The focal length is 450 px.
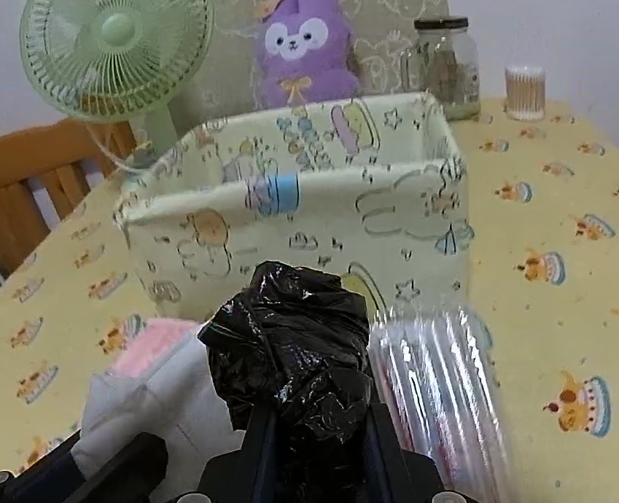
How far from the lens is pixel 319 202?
224mm

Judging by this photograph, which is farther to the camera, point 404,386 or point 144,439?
point 404,386

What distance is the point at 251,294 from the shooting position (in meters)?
0.137

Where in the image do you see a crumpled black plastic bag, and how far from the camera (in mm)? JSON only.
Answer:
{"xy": [297, 346], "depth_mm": 119}

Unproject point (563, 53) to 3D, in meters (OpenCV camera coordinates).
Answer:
(0.394, -0.325, 0.579)

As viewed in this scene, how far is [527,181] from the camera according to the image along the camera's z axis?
387mm

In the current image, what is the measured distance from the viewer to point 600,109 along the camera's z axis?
2.005ft

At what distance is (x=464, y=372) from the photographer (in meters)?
0.159

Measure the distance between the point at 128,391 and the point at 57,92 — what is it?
0.417 meters

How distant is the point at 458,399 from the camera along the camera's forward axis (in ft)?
0.504

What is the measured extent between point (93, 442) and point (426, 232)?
18.0cm

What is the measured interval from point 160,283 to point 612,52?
28.92 inches

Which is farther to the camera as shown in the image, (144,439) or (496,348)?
(496,348)

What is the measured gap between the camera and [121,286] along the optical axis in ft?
1.204

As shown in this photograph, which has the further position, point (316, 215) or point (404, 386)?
point (316, 215)

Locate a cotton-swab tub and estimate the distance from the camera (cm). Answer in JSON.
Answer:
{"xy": [524, 88], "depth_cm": 51.9}

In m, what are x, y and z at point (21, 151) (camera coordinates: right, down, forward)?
(-0.583, -0.221, 0.766)

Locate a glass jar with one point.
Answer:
(446, 62)

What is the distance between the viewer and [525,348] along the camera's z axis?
0.223 m

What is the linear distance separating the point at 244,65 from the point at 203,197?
0.528 metres
